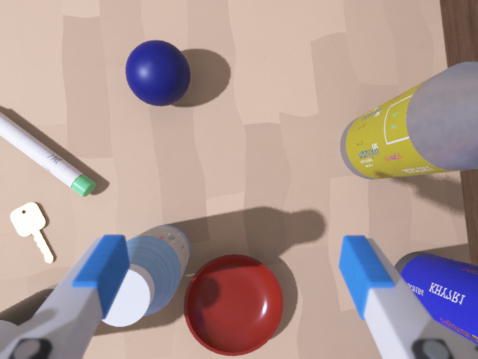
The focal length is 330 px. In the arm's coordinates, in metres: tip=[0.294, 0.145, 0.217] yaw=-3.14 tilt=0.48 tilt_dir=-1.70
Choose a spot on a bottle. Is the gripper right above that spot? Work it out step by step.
Bottle: pixel (150, 274)
Spot straight below the gripper: (222, 215)
Gap right in the picture ≈ -0.044 m
Gap up in the picture ≈ -0.027 m
Picture right, in the arm's axes = (cos(yaw), sin(yaw)) = (cos(-3.14), sin(-3.14)) = (-1.000, -0.002)
Picture up, in the arm's axes = (-sin(yaw), cos(yaw)) = (0.002, -1.000)
Move = gap right × picture right + gap up × picture up = -0.044 × (-1.000, -0.002) + (-0.027) × (0.002, -1.000) = (0.044, 0.027) m
New position = tip + move = (0.294, 0.145) + (0.044, 0.027) = (0.338, 0.172) m
Distance to move = √(0.044² + 0.027²) = 0.052 m
Lined up (within 0.02 m)? 0.052 ≥ 0.02, so no
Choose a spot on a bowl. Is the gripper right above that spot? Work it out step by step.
Bowl: pixel (233, 305)
Spot straight below the gripper: (222, 215)
Gap right in the picture ≈ 0.011 m
Gap up in the picture ≈ -0.086 m
Picture right, in the arm's axes = (cos(yaw), sin(yaw)) = (cos(-3.14), sin(-3.14)) = (-1.000, -0.002)
Picture up, in the arm's axes = (-sin(yaw), cos(yaw)) = (0.002, -1.000)
Move = gap right × picture right + gap up × picture up = 0.011 × (-1.000, -0.002) + (-0.086) × (0.002, -1.000) = (-0.011, 0.086) m
New position = tip + move = (0.294, 0.145) + (-0.011, 0.086) = (0.283, 0.231) m
Distance to move = √((-0.011)² + 0.086²) = 0.087 m
Lined up (within 0.02 m)? 0.087 ≥ 0.02, so no
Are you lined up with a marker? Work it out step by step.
Marker: pixel (45, 157)
Spot straight below the gripper: (222, 215)
Gap right in the picture ≈ -0.160 m
Gap up in the picture ≈ 0.053 m
Picture right, in the arm's axes = (cos(yaw), sin(yaw)) = (cos(-3.14), sin(-3.14)) = (-1.000, -0.002)
Picture up, in the arm's axes = (-sin(yaw), cos(yaw)) = (0.002, -1.000)
Move = gap right × picture right + gap up × picture up = -0.160 × (-1.000, -0.002) + 0.053 × (0.002, -1.000) = (0.160, -0.053) m
New position = tip + move = (0.294, 0.145) + (0.160, -0.053) = (0.454, 0.092) m
Distance to move = √(0.160² + (-0.053)²) = 0.169 m
Lined up (within 0.02 m)? 0.169 ≥ 0.02, so no
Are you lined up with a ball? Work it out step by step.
Ball: pixel (157, 72)
Spot straight below the gripper: (222, 215)
Gap right in the picture ≈ -0.055 m
Gap up in the picture ≈ 0.119 m
Picture right, in the arm's axes = (cos(yaw), sin(yaw)) = (cos(-3.14), sin(-3.14)) = (-1.000, -0.002)
Picture up, in the arm's axes = (-sin(yaw), cos(yaw)) = (0.002, -1.000)
Move = gap right × picture right + gap up × picture up = -0.055 × (-1.000, -0.002) + 0.119 × (0.002, -1.000) = (0.055, -0.119) m
New position = tip + move = (0.294, 0.145) + (0.055, -0.119) = (0.349, 0.026) m
Distance to move = √(0.055² + (-0.119)²) = 0.131 m
Lined up (within 0.02 m)? 0.131 ≥ 0.02, so no
